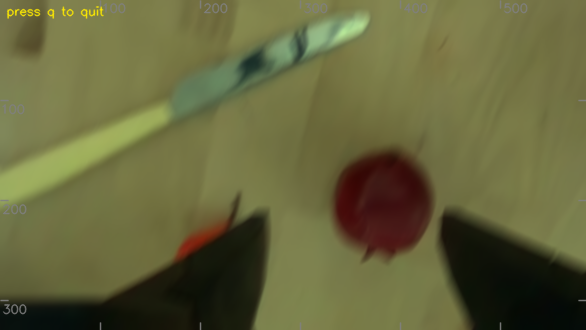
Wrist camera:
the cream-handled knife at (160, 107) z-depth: 0.188 m
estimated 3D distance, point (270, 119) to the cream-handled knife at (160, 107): 0.056 m
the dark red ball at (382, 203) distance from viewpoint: 0.152 m
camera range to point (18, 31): 0.193 m
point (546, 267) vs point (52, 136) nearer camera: point (546, 267)
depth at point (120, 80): 0.193 m
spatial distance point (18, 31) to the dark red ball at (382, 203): 0.203 m
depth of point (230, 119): 0.191 m
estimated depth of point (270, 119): 0.189 m
